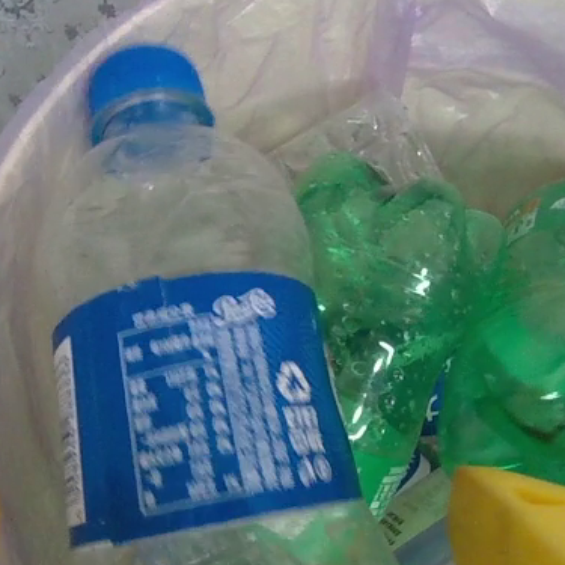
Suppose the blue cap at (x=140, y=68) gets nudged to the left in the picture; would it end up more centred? no
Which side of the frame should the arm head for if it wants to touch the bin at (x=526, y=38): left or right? right
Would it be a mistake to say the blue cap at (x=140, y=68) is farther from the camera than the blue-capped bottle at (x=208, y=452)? no
